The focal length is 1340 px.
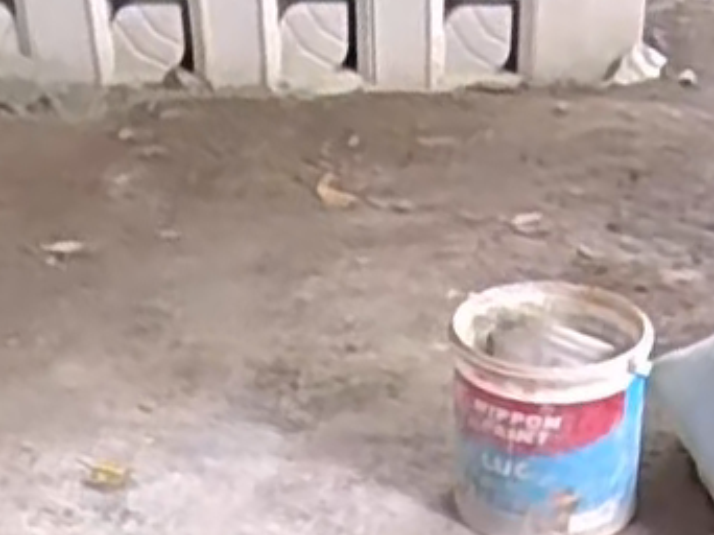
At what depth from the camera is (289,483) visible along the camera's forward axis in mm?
1280

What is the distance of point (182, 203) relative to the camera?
6.004 ft

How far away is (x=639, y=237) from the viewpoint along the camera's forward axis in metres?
1.812

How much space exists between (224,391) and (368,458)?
0.195m

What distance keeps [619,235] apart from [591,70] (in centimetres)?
52.1

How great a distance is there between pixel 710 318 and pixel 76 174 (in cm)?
88.8

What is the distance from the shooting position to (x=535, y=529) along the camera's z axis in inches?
45.96

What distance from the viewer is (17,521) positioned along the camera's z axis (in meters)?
1.209

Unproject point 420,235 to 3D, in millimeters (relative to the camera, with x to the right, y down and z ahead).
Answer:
(86, -43, 1820)

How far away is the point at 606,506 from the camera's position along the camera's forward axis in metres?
1.176

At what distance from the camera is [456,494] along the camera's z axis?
1.206m

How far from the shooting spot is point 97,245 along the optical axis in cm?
172.6

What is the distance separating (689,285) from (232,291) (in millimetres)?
575

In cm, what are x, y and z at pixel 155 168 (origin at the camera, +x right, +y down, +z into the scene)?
(-27.2, -13.3, 192.9)

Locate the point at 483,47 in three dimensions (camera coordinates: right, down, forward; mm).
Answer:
(213, -366, 2284)

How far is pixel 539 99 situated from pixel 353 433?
1.023m

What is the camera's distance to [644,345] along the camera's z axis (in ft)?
3.715

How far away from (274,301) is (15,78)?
31.15 inches
